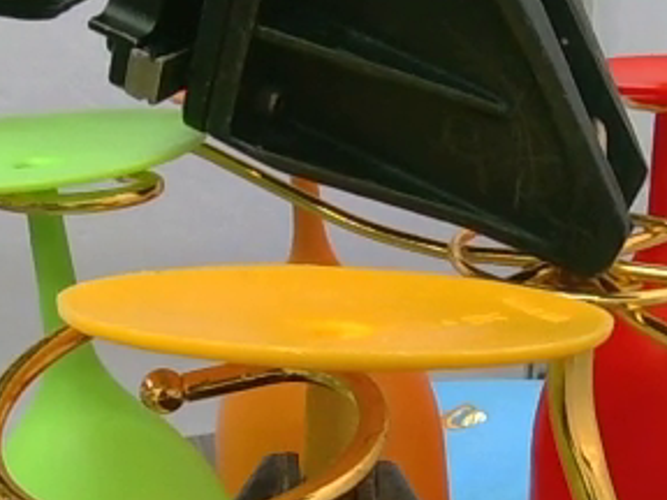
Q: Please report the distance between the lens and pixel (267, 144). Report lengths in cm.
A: 18.0 cm from the camera.
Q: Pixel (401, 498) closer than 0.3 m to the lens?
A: yes
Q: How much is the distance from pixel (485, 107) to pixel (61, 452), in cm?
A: Roughly 12.1 cm in a straight line.
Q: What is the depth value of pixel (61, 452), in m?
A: I'd say 0.206 m.
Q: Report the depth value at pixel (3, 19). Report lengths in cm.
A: It's 69.4 cm away.
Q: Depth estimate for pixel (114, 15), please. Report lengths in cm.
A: About 17.0 cm from the camera.
